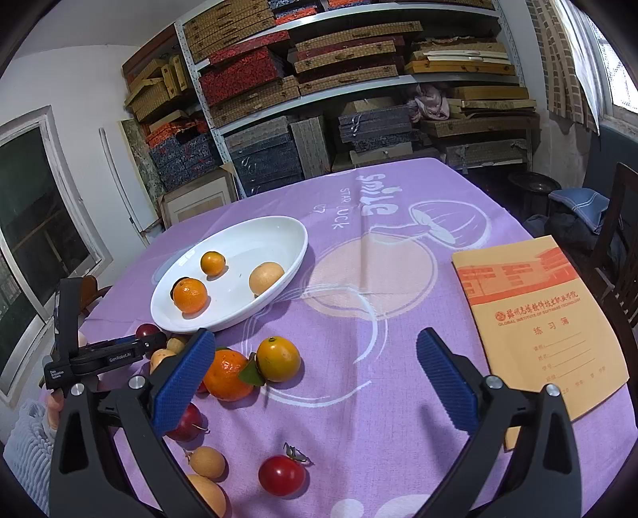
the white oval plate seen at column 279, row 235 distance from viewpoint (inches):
15.3
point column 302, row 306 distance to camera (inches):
10.3
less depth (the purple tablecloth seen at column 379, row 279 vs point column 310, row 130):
purple tablecloth seen at column 379, row 279
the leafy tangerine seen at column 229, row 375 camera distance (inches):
6.7
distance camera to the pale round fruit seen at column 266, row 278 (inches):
10.6
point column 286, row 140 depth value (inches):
49.3
